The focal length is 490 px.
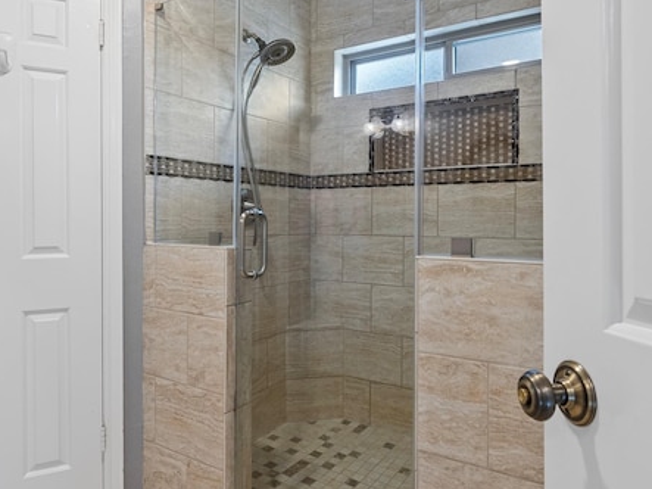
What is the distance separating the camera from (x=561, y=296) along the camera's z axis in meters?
0.62

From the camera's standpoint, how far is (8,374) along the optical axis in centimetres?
182

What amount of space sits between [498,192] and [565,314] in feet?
2.86

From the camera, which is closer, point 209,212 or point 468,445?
point 468,445

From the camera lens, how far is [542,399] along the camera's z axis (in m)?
0.60

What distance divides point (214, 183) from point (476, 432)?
129 cm

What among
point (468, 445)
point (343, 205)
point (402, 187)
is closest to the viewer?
point (468, 445)

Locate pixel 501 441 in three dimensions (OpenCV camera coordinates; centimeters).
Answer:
(46, 51, 130)

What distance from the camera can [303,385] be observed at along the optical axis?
2.04 meters

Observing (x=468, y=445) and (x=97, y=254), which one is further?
(x=97, y=254)

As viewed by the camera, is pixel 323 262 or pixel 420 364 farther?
pixel 323 262

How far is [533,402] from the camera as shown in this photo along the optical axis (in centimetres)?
61

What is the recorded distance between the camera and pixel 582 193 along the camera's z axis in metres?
0.57

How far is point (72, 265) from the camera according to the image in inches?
74.4

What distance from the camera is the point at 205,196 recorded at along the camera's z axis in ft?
6.50

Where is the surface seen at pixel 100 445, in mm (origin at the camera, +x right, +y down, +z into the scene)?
(-871, 773, 1968)

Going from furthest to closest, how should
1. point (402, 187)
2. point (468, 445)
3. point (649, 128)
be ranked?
point (402, 187) > point (468, 445) > point (649, 128)

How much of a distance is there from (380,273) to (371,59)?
765 millimetres

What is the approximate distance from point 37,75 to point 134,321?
1004 mm

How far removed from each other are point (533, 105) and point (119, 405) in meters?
1.84

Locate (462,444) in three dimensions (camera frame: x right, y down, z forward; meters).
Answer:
(0.37, 0.54, 1.36)

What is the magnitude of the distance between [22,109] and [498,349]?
1.79 m

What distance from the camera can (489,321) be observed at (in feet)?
4.27
